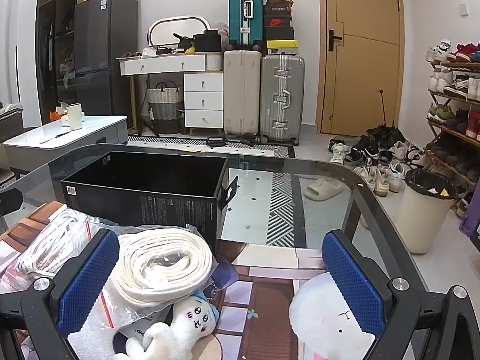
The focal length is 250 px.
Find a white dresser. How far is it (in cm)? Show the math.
Location: (203, 88)
Endpoints: (203, 72), (203, 127)
Size in the image = 127 - 72 = 55 px
Real size ≈ 47.5 cm
Distance = focal length * real size / size in the image = 250 * 47.5 / 55 = 215.9 cm
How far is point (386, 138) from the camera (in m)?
1.873
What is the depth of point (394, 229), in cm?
27.5
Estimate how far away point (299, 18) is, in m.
1.990
